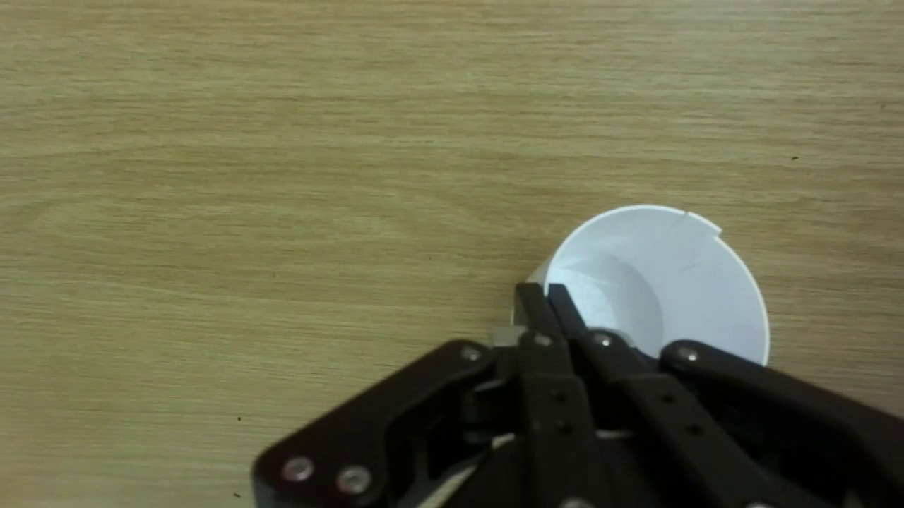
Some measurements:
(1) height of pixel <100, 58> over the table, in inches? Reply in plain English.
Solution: Its height is 0.0 inches.
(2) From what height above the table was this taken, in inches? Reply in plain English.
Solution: It's 9.2 inches up.
